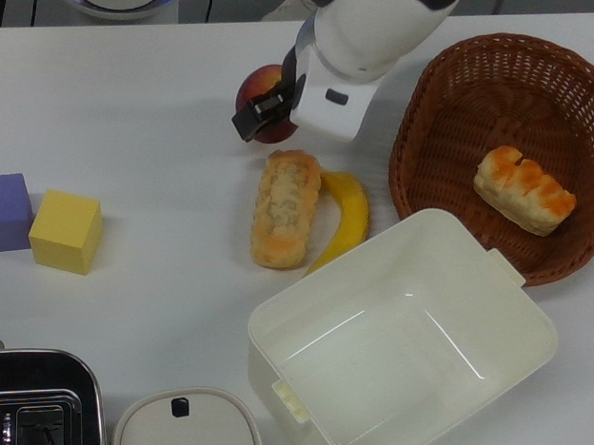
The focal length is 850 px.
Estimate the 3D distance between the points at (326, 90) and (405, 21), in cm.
11.9
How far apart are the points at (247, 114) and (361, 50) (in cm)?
19.0
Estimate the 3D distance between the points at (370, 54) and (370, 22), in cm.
4.0
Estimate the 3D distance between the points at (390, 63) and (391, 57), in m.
0.038
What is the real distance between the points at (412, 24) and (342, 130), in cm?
13.4
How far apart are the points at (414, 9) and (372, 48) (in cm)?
6.1
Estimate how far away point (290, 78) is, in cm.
84.8
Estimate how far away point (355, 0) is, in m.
0.698
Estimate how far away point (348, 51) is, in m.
0.749
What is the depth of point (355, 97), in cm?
79.1
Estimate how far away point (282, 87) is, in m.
0.869
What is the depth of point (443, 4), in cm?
67.1
